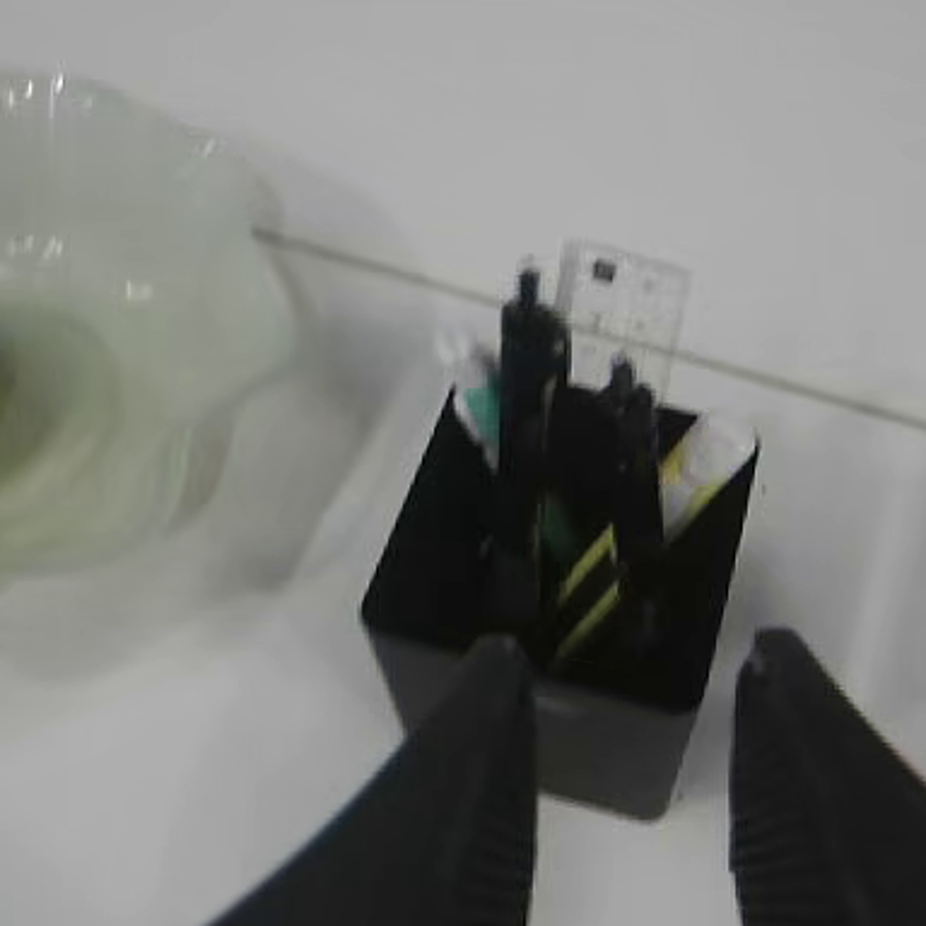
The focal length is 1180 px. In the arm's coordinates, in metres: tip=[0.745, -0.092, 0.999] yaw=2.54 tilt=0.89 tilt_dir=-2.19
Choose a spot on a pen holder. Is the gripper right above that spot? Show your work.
Pen holder: pixel (613, 719)
Going straight down, the gripper lands at: (593, 884)
Offset right in the picture ~ 0.003 m
Offset up in the picture ~ 0.025 m
Picture right, in the arm's axes = (cos(yaw), sin(yaw)) = (cos(2.54), sin(2.54)) = (-0.824, 0.566)
Picture up, in the arm's axes = (-sin(yaw), cos(yaw)) = (-0.566, -0.824)
Move = offset right * picture right + offset up * picture up = 0.003 * (-0.824, 0.566) + 0.025 * (-0.566, -0.824) = (-0.017, -0.019) m
Goal = tip + move = (0.745, -0.092) + (-0.017, -0.019) = (0.728, -0.111) m
Length of the move = sqrt((-0.017)**2 + (-0.019)**2) = 0.025 m
Lined up (within 0.02 m)? 0.025 >= 0.02, so no
